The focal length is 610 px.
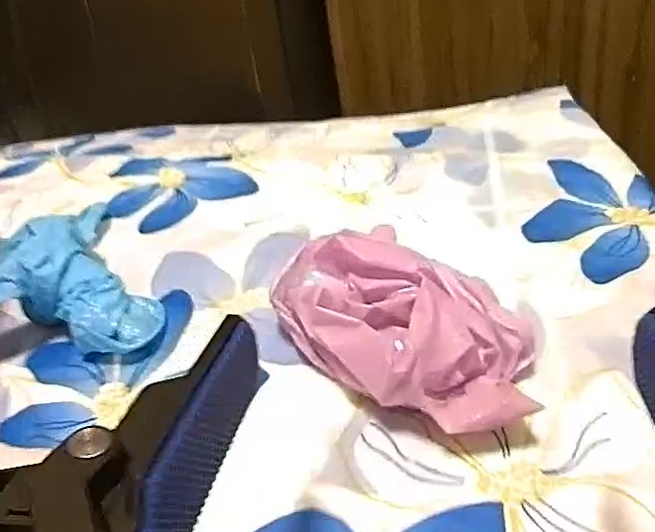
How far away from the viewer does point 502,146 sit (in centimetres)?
34.1

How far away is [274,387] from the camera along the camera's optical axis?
201 mm

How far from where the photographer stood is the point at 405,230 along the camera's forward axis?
0.284 metres

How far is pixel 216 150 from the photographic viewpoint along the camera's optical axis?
0.383 meters

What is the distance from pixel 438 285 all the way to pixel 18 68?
128.1 centimetres

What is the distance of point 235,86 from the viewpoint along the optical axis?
2.638 feet

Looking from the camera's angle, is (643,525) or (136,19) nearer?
(643,525)

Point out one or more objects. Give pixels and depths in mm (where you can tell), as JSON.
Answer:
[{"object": "crumpled blue film wad", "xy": [77, 286]}, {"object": "scrunched lilac plastic bag", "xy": [409, 326], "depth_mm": 182}]

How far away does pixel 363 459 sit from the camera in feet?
0.578

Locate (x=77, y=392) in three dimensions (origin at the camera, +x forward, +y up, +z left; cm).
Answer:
(21.0, -4.9, 9.5)

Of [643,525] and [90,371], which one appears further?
[90,371]

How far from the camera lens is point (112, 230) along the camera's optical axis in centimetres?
30.5

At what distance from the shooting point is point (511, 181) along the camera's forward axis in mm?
305

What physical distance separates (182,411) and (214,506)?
0.087 meters

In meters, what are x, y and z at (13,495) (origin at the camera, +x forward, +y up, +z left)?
(0.079, -0.036, 0.049)

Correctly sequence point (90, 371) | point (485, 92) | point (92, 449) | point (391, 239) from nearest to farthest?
1. point (92, 449)
2. point (90, 371)
3. point (391, 239)
4. point (485, 92)

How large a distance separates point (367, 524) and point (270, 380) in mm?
63

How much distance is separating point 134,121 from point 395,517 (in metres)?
0.939
